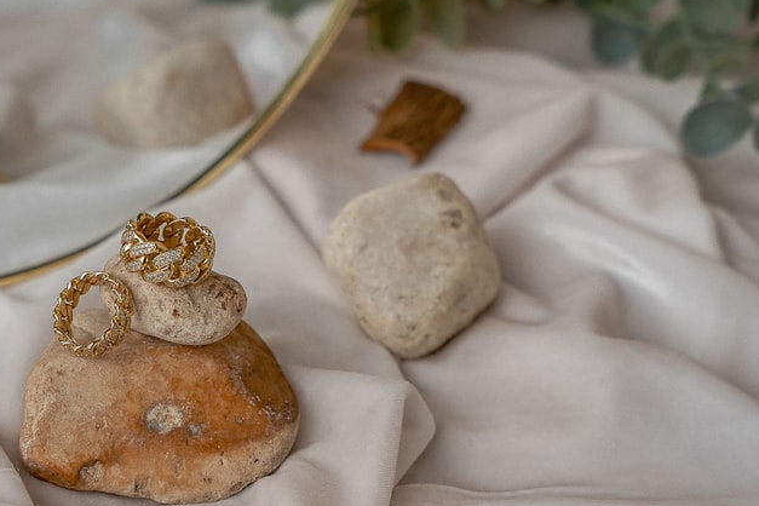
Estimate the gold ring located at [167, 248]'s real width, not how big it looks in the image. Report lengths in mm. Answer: around 21 millimetres
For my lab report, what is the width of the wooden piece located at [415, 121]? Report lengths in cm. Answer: around 2.0 centimetres
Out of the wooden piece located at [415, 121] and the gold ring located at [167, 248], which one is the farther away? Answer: the wooden piece
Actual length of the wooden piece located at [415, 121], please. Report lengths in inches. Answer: around 1.2 inches
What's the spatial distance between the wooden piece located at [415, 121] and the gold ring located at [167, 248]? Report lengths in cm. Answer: around 14.9 centimetres
